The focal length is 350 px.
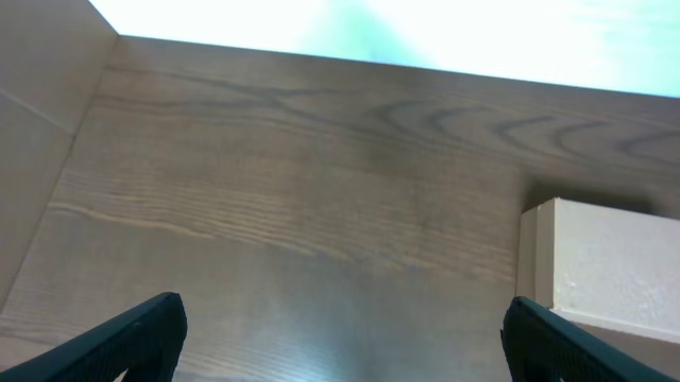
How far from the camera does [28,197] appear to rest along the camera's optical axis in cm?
53.6

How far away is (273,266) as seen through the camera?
524 mm

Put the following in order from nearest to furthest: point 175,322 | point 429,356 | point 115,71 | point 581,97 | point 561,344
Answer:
point 561,344 → point 175,322 → point 429,356 → point 581,97 → point 115,71

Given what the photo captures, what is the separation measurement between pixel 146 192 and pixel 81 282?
0.546ft

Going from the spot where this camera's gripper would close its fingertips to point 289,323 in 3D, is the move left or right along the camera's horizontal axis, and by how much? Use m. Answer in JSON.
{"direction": "left", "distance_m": 0.075}

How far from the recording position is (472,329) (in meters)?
0.48

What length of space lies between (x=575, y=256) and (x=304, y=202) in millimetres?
373

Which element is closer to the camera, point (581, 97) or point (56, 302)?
point (56, 302)

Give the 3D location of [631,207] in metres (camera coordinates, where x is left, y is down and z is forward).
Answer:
(-0.446, 0.025, 0.525)

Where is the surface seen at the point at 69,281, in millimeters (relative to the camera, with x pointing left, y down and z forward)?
(425, 141, 532)

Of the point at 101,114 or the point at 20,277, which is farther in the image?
the point at 101,114

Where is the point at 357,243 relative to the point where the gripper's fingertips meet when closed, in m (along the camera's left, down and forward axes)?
(-0.025, 0.046, 0.433)

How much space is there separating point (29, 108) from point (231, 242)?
1.170 ft

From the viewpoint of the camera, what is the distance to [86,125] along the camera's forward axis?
0.61 meters

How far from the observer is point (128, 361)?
7.4 cm

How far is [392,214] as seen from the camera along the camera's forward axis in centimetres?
53.9

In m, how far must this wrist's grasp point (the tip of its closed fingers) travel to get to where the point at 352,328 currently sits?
0.43

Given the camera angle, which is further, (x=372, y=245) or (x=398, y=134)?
(x=398, y=134)

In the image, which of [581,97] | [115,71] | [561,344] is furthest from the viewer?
[115,71]

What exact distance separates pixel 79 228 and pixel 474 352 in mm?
639

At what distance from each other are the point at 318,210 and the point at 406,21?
0.32 meters

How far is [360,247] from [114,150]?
46.0cm

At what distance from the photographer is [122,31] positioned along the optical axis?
66.2 centimetres

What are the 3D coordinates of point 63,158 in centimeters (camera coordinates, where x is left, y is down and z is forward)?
(48.1, -5.6, 58.8)

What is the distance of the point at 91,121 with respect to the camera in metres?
0.62

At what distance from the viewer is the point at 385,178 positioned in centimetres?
55.8

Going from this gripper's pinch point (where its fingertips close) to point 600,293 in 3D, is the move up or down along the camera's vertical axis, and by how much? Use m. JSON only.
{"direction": "down", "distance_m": 0.084}
